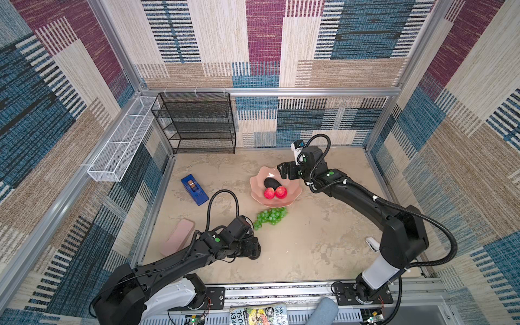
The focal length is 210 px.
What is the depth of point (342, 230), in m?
0.911
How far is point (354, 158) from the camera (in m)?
1.186
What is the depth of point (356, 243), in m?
0.878
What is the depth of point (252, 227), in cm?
69.2
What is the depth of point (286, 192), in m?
0.986
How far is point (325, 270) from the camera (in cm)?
81.3
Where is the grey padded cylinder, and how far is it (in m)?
(325, 311), 0.696 m
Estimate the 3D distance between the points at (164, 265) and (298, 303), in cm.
51.3
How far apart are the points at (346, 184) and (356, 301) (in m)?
0.464
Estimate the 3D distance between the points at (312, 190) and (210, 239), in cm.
34.2
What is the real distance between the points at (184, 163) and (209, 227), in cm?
60.6
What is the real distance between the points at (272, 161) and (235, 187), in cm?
27.0
